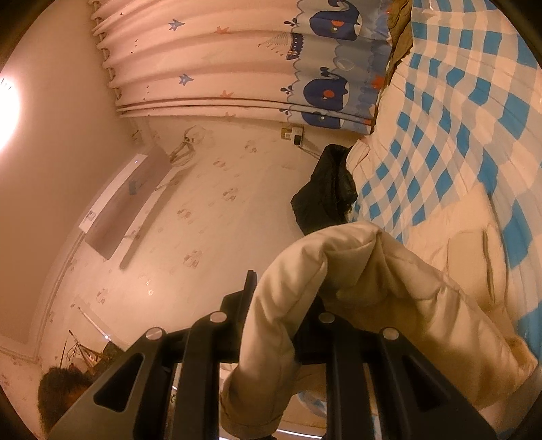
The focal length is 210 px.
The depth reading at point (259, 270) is 3.7 feet.
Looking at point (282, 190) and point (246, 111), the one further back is point (282, 190).
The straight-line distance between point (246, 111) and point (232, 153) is 1.9 feet.
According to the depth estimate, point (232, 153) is 5.4 feet from the camera.
